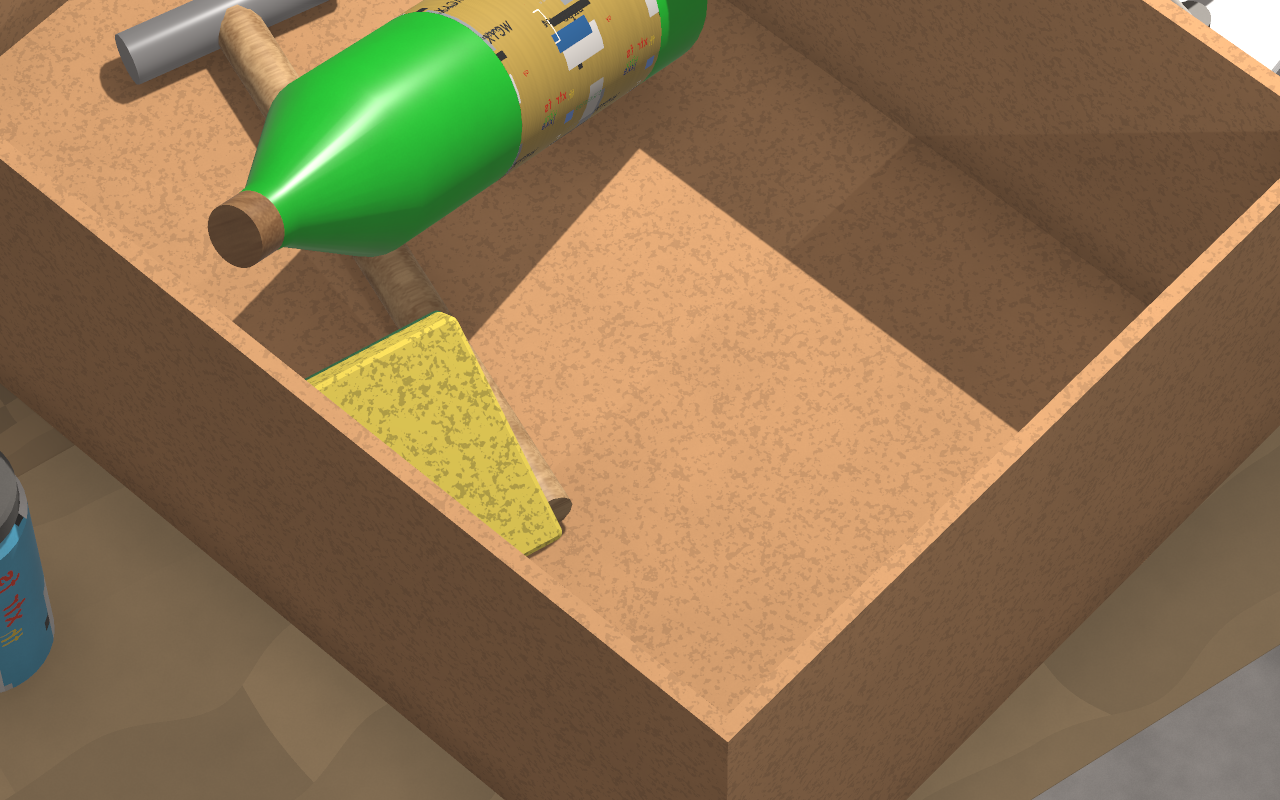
The camera's distance to the spot at <384, 387> comes out to 2.2 m.
Seen from the camera, the bottle @ <437, 116> lies at a depth of 2.2 m.
The segment joining the spot at <993, 268> and the bottle @ <437, 116> has a length of 0.3 m.
